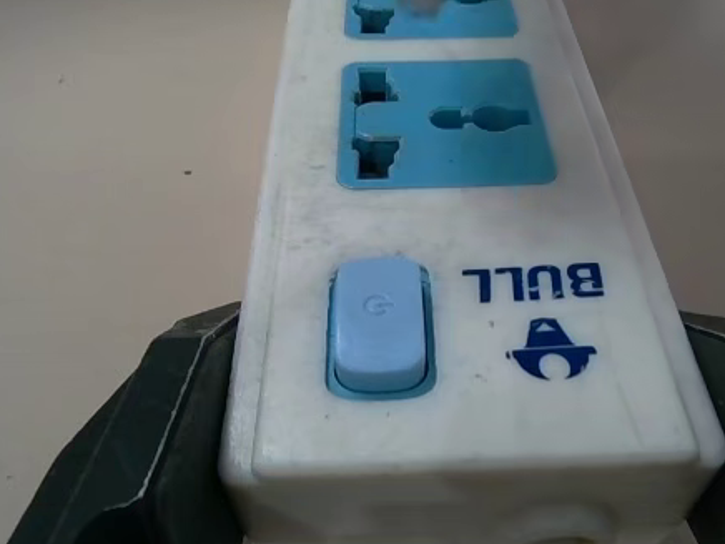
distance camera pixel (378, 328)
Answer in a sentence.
Pixel (378, 328) is at a depth of 7.4 cm.
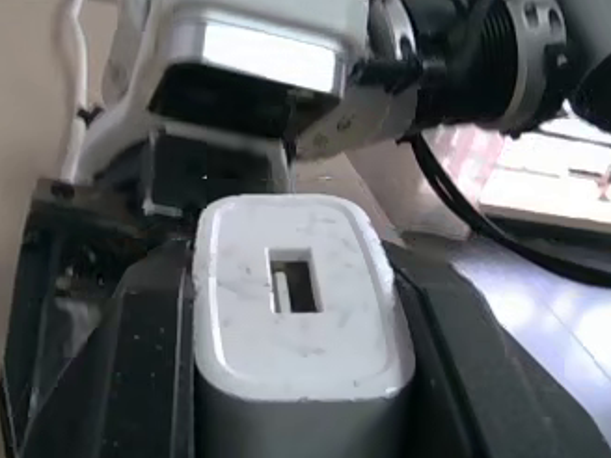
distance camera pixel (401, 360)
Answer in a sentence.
Pixel (401, 360) is at a depth of 7.6 cm.
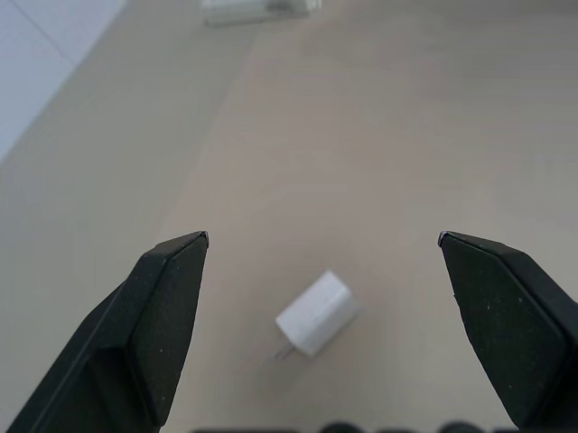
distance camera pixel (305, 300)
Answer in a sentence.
Pixel (305, 300) is at a depth of 20.2 cm.
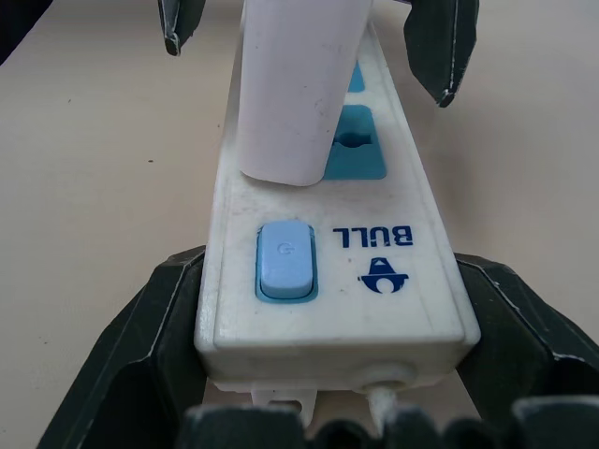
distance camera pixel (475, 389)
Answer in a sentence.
Pixel (475, 389) is at a depth of 7.3 cm.
